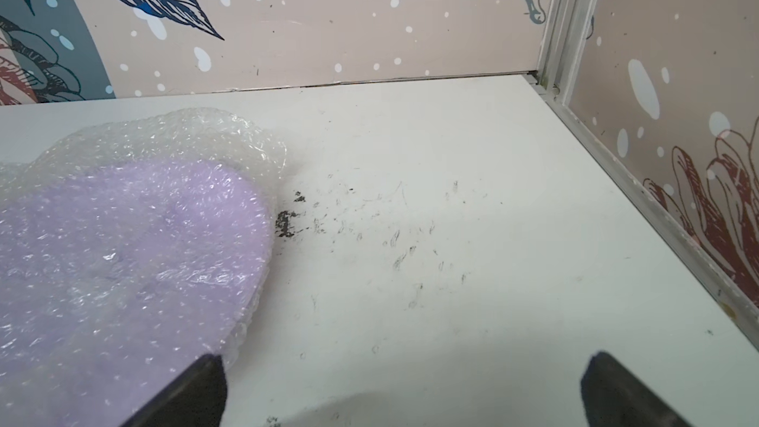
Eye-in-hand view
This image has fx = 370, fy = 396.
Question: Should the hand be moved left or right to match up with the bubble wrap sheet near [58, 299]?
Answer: Left

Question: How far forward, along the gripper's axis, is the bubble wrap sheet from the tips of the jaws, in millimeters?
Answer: 81 millimeters

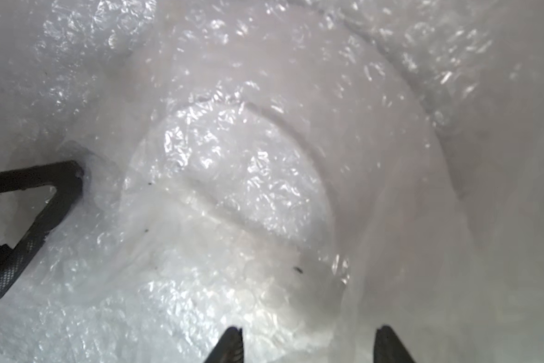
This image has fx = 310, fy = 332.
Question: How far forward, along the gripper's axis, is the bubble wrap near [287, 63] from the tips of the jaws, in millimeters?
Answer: 69 millimeters

